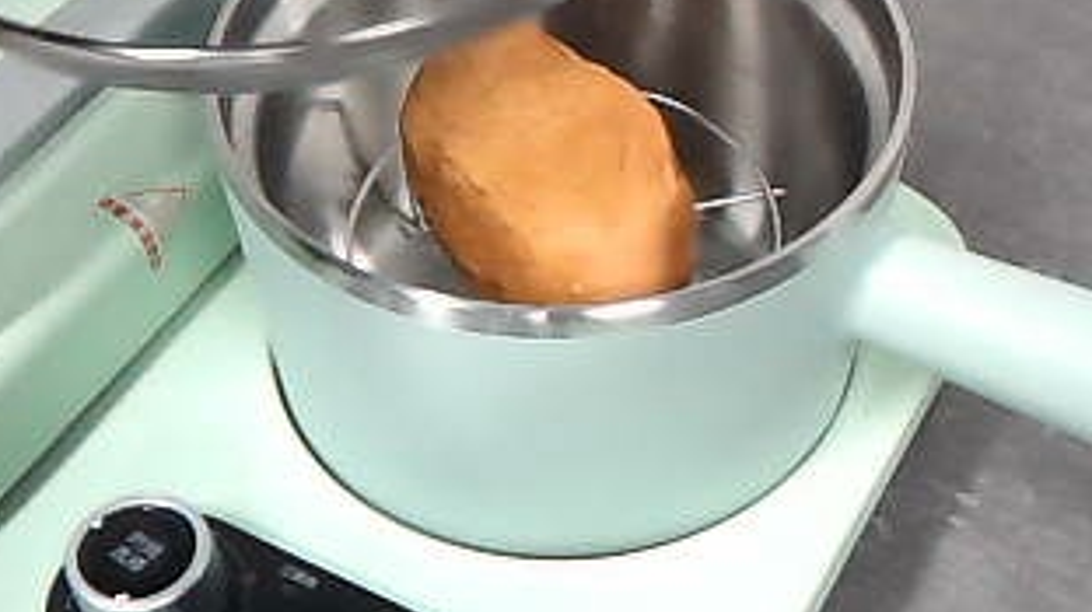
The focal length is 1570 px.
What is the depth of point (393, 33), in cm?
32.6
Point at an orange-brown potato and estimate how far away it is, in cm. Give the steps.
Position in the image: (540, 159)
Opposite edges: (428, 221), (662, 127)
Apparent size = √((662 − 428)² + (221 − 127)²) = 252 px
True size ≈ 5.6 cm
Distance from the camera = focal length × true size ÷ apparent size = 1570 × 5.6 ÷ 252 = 34.9 cm
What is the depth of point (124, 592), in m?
0.35
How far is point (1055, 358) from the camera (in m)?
0.34
